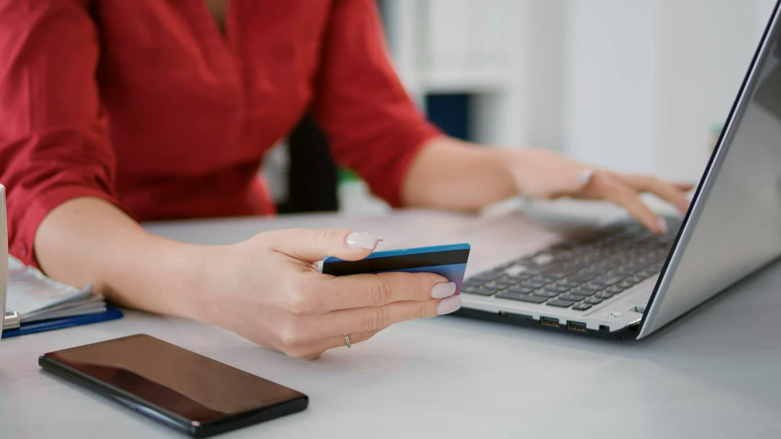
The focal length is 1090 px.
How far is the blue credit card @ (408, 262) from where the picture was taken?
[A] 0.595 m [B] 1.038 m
[A] 0.595 m
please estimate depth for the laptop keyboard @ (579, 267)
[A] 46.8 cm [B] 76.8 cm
[B] 76.8 cm
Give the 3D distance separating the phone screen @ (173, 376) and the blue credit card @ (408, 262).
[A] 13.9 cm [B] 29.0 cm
[A] 13.9 cm
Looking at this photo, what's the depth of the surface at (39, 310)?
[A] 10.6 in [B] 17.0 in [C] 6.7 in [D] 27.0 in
[D] 27.0 in
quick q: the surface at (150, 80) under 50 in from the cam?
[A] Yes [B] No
[A] Yes
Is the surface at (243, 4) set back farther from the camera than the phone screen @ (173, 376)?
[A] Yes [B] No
[A] Yes
